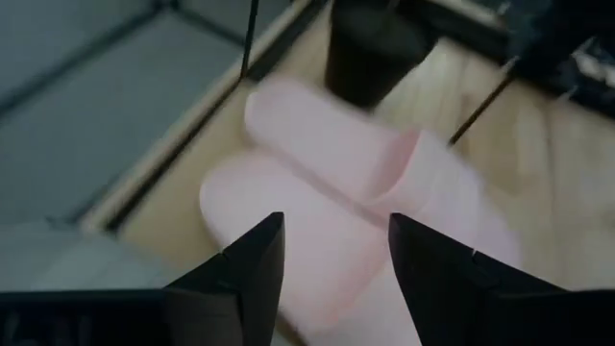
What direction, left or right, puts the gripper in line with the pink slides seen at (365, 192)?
right

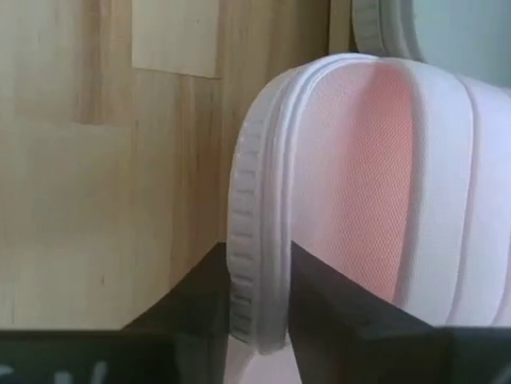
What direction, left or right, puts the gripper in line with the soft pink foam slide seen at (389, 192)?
right

